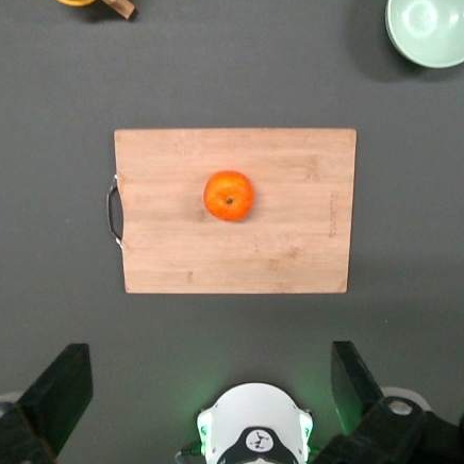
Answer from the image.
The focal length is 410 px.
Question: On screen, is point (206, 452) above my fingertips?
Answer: no

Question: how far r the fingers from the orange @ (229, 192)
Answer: about 36.9 cm

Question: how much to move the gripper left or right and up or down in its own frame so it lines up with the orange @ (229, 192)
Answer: left by 0.2 cm, up by 5.7 cm

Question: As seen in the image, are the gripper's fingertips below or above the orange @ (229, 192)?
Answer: below

